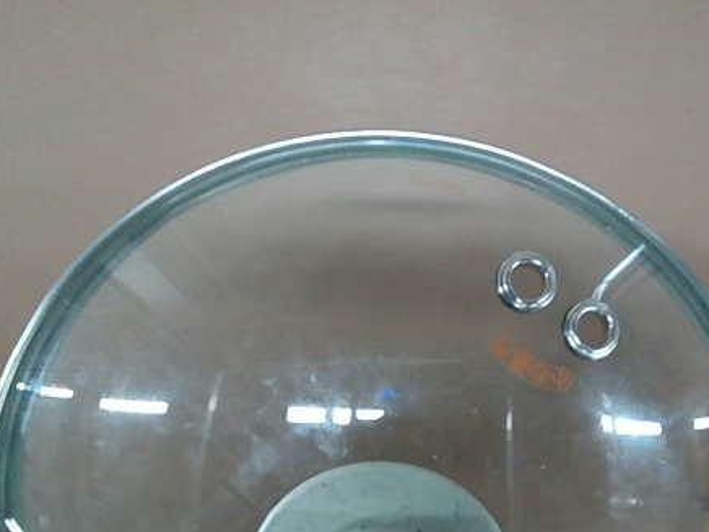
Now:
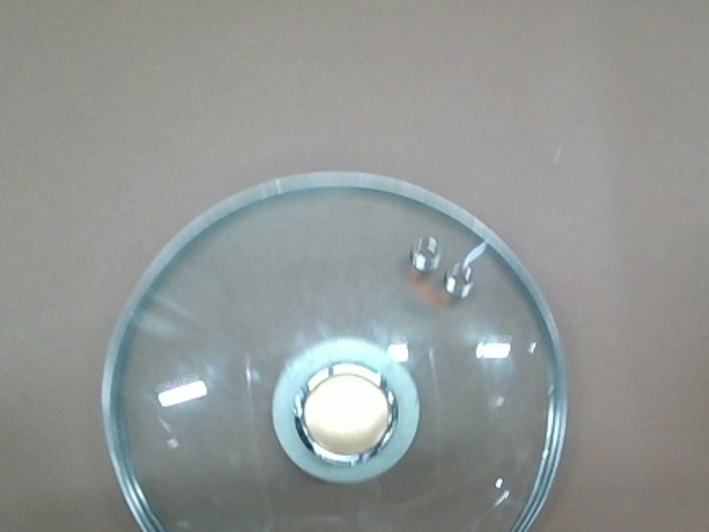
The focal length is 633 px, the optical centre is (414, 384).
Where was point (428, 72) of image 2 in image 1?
[270, 13]
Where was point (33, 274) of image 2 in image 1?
out of view
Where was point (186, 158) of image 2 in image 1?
[6, 81]
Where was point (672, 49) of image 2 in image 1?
[569, 19]
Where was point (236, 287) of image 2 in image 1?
[57, 226]
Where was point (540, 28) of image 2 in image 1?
out of view
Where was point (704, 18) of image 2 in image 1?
out of view
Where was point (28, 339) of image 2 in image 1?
out of view
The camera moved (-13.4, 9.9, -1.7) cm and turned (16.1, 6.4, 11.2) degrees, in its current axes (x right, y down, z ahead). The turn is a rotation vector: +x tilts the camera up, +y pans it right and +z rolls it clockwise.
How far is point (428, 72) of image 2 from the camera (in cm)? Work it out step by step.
Match in image 1: (270, 13)
Lens distortion: small
Corrected for the turn = (270, 13) rotated by (-16.1, -6.4, -11.2) degrees = (164, 251)
Parallax in x = 164 - 428 = -264 px
Pixels from centre = 164 - 414 = -250 px
Depth = (focal length * move right - pixels from centre * move ahead) / parallax = (633 * (-13.4) - (-250) * (-1.7)) / (-264) = (-8482.2 - 425) / (-264) = -8907.2 / (-264) = 33.7 cm
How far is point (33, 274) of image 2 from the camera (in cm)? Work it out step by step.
Match in image 1: out of view, so can't triangulate
Depth by eye: about 31.3 cm
